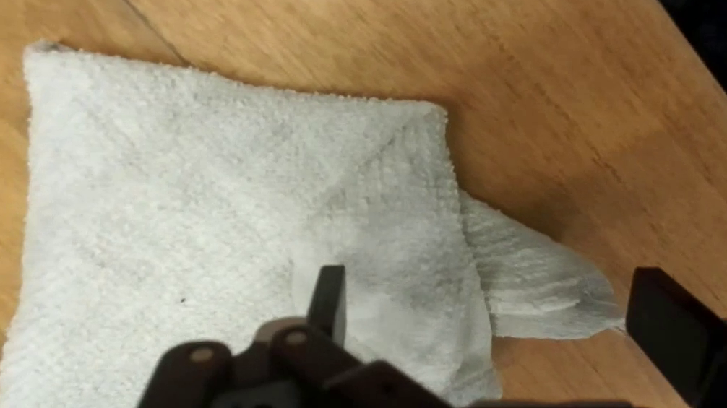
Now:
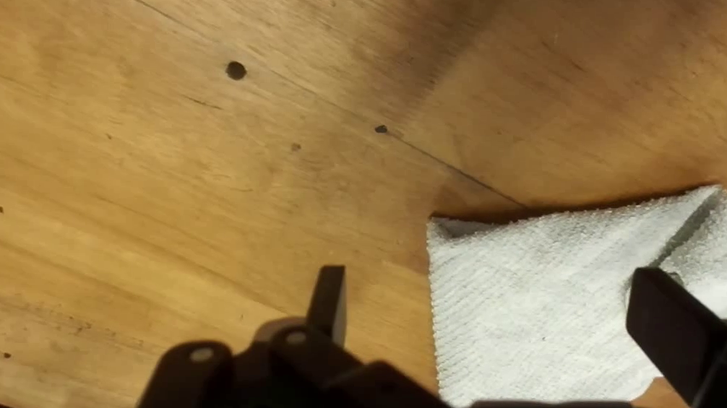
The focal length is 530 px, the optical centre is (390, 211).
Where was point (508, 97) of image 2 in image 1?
out of view
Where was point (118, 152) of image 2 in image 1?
out of view
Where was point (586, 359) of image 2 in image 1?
hidden
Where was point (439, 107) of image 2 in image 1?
out of view
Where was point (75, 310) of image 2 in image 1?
out of view
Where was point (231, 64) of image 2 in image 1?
out of view
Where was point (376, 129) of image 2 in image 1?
out of view
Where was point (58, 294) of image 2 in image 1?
out of view
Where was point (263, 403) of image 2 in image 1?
on the gripper
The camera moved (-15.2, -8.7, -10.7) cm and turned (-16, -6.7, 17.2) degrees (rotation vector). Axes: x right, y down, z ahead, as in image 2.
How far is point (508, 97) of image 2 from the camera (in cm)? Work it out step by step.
In image 1: out of view, so can't triangulate
Depth by eye: about 26.5 cm
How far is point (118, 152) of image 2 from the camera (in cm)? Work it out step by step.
In image 1: out of view, so can't triangulate
Depth by eye: about 29.2 cm
